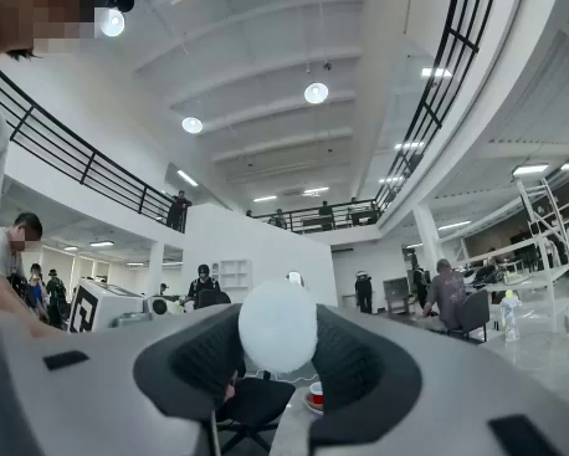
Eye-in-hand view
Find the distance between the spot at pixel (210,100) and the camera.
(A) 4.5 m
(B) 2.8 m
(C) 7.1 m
A

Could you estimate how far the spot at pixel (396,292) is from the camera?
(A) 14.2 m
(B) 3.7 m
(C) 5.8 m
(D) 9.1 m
C

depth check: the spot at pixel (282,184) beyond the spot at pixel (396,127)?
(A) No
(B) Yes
B

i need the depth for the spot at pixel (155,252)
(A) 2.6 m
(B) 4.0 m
B

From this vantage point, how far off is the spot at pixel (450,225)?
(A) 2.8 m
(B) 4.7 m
B

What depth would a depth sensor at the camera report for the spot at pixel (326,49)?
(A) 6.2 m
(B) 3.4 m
B

